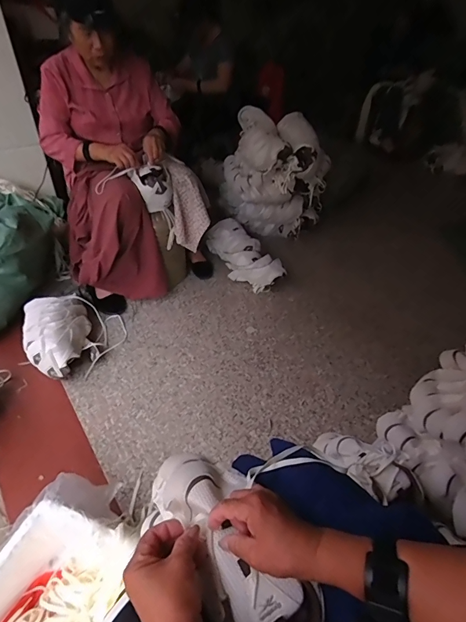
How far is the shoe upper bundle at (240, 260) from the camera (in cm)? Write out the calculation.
Opposite edges: (210, 229), (272, 285)
Physical span ≈ 36.4 cm
Apparent span = √((272 − 210)² + (285 − 229)²) = 84 px
Focal length ≈ 360 px
Depth = focal length × physical span / apparent span = 360 × 36.4 / 84 = 156.0 cm
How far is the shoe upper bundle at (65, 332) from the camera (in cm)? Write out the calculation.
Opposite edges: (60, 296), (60, 379)
Physical span ≈ 26.5 cm
Apparent span = 379 − 296 = 83 px
Depth = focal length × physical span / apparent span = 360 × 26.5 / 83 = 114.9 cm
